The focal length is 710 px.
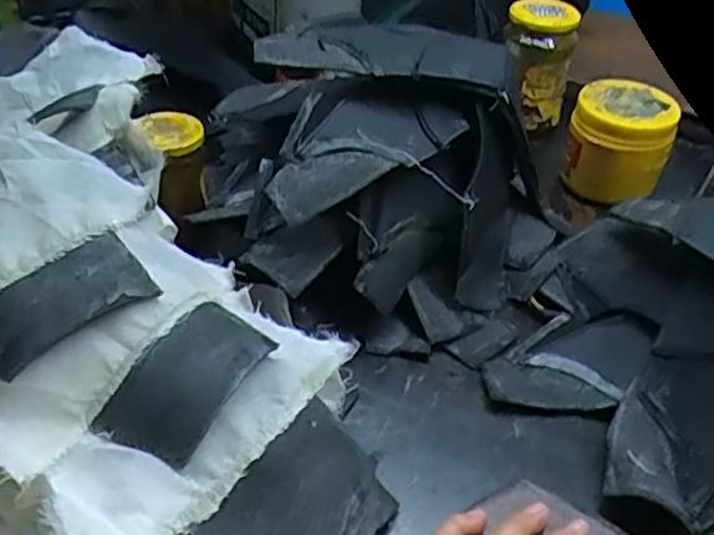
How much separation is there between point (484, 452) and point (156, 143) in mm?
329

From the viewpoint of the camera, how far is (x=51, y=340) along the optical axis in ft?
1.368

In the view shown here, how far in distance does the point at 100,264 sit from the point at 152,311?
0.157 ft

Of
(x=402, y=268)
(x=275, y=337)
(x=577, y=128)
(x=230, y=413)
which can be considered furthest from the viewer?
(x=577, y=128)

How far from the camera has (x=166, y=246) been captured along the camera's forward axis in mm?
494

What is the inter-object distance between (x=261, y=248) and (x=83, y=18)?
0.433 metres

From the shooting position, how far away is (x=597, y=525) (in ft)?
1.342

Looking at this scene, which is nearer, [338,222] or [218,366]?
[218,366]

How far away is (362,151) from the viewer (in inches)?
19.72

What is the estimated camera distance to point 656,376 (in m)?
0.472

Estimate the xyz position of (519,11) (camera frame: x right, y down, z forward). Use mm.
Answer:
(161, -254, 705)

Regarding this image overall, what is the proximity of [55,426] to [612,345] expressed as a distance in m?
0.378

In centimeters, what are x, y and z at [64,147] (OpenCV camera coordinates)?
(-21.2, -8.7, 51.6)

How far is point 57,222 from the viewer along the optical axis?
1.576 feet

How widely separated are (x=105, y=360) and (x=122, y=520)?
0.097m

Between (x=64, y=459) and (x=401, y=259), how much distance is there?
26.1 centimetres

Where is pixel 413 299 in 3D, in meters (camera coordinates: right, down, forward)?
(0.042, 0.024, 0.534)

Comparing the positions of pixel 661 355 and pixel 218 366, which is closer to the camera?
pixel 218 366

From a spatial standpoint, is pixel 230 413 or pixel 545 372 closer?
pixel 230 413

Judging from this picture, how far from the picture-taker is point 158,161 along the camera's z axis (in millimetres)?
534

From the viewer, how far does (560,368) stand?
51.2 cm

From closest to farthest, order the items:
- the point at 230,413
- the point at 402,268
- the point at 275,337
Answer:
the point at 230,413, the point at 275,337, the point at 402,268

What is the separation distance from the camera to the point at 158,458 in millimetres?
396
